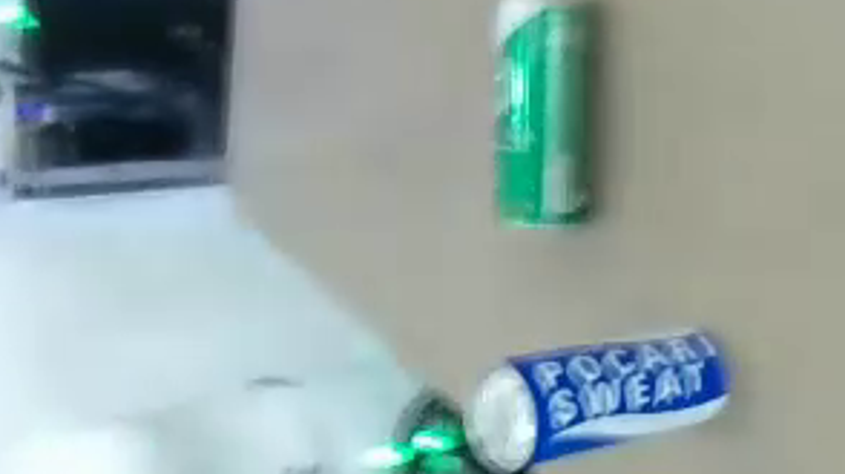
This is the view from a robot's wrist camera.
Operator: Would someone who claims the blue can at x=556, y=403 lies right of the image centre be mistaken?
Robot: no
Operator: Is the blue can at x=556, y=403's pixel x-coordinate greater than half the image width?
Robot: yes
